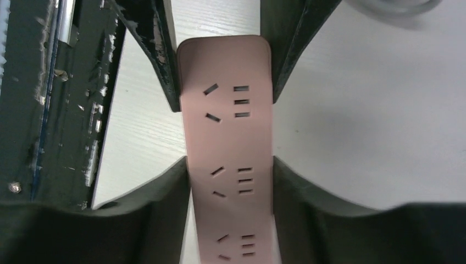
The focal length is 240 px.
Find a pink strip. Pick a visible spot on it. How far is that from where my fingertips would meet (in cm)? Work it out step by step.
Where the fingertips would meet: at (229, 159), depth ≈ 15.0 cm
Pink strip: at (223, 62), depth ≈ 10.7 cm
Forward = object depth - fingertip depth = 10.7 - 15.0 = -4.3 cm
Right of the fingertips ≈ -0.2 cm
Down from the fingertips ≈ -4.8 cm
Total distance = sqrt(forward^2 + right^2 + down^2) = sqrt((-4.3)^2 + (-0.2)^2 + (-4.8)^2) = 6.4 cm
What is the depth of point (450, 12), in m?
0.18
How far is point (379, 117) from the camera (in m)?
0.19
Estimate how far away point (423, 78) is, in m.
0.18
